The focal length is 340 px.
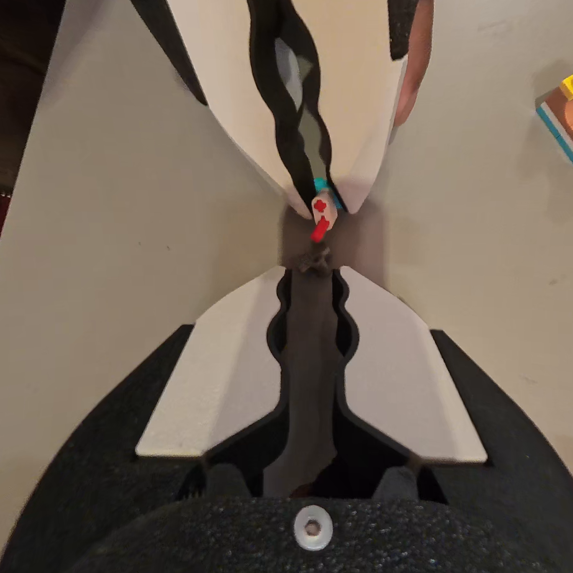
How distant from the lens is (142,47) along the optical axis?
0.618 ft

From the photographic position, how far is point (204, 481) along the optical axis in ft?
0.214

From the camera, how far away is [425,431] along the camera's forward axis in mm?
66

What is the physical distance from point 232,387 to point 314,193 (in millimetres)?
91

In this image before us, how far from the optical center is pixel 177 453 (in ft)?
0.211

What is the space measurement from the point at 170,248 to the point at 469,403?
0.486 feet

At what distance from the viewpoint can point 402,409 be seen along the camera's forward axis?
70 mm

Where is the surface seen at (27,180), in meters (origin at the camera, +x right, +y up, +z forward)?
(-0.135, 0.056, 0.192)

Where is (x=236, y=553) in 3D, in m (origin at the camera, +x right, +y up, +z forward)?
(-0.007, -0.037, 0.047)

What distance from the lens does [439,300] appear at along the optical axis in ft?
0.482

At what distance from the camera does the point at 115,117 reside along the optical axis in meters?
0.187

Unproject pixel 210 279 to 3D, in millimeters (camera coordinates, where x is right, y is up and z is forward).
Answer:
(-36, 3, 168)

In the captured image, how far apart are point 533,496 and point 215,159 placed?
174mm

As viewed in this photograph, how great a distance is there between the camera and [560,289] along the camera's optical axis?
5.41 inches

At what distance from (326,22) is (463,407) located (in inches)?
4.11

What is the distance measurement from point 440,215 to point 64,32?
0.224 m

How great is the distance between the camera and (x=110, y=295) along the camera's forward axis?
176 millimetres
